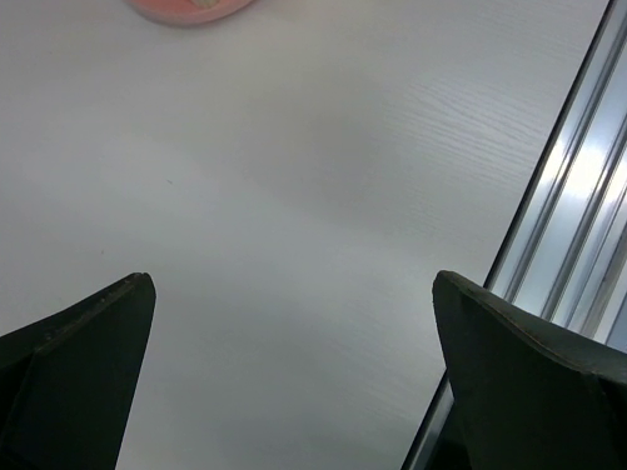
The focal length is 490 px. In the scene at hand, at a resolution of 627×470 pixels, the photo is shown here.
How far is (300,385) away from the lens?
15.44 inches

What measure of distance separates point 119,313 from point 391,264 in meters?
0.30

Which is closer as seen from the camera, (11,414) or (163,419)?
(11,414)

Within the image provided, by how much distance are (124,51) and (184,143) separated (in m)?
0.11

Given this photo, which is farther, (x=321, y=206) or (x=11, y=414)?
(x=321, y=206)

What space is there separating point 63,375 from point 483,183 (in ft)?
1.19

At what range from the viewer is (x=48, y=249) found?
42.9 centimetres

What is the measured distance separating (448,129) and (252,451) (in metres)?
0.30

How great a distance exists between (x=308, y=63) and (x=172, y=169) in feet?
0.50

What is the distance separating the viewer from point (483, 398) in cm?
11.2

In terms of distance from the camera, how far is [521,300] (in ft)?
1.25

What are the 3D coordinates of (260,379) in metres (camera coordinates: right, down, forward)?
(-0.043, 0.117, 0.396)

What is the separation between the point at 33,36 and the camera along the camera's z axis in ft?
1.50

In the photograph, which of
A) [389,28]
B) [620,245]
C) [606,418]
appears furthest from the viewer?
[389,28]

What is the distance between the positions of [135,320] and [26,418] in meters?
0.05

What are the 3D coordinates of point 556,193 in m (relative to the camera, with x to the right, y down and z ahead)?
(0.189, -0.033, 0.388)

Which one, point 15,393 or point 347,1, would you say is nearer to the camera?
point 15,393

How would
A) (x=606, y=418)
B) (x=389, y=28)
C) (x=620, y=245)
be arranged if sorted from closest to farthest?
(x=606, y=418) → (x=620, y=245) → (x=389, y=28)

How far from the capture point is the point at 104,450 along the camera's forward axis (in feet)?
0.36

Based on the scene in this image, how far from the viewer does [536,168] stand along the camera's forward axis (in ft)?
1.30

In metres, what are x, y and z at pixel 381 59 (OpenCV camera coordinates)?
(0.057, -0.150, 0.416)

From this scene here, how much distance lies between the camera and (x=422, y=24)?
416 mm

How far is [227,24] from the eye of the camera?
1.427 feet
